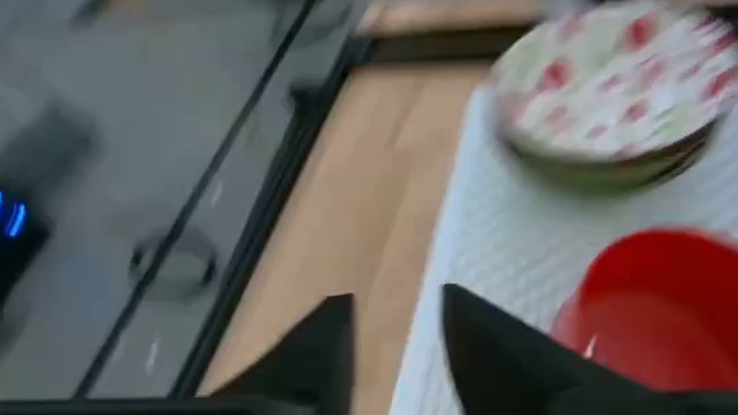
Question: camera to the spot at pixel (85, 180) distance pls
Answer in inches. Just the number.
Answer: 91.2

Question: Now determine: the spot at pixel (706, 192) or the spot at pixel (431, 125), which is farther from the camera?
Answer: spot at pixel (431, 125)

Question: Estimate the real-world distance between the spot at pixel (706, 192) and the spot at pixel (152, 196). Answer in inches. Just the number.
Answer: 86.5

